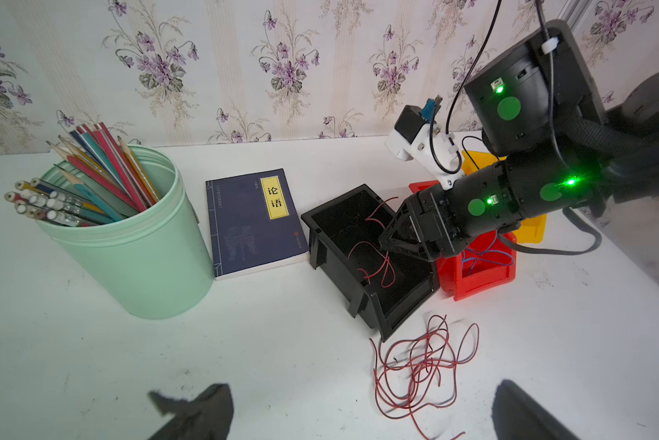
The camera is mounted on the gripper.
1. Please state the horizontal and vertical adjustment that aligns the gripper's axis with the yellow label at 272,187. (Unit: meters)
left: 0.158 meters and down: 0.051 meters
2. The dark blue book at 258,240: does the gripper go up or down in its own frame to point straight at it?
down
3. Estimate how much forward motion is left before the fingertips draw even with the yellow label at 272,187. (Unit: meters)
about 0.399 meters
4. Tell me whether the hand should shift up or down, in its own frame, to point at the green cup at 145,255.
down
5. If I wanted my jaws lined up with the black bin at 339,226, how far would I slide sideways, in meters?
left: 0.037 meters
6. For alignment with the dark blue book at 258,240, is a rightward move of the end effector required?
nope
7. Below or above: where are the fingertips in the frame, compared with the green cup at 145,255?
below
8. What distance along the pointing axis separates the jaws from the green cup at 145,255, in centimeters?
about 15.5 centimeters
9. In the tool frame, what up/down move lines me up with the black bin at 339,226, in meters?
down: 0.092 meters
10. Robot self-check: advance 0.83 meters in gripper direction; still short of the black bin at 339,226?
nope
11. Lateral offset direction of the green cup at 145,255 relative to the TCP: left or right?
left
